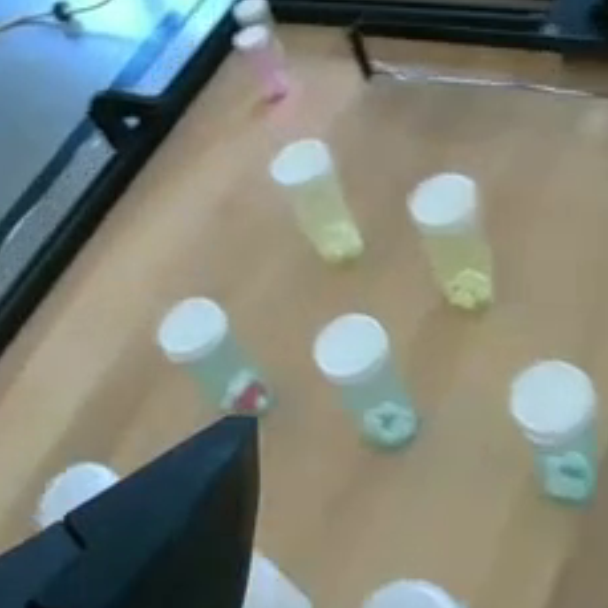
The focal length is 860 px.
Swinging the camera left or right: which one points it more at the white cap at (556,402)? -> right
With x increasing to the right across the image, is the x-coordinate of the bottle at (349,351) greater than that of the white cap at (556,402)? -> no
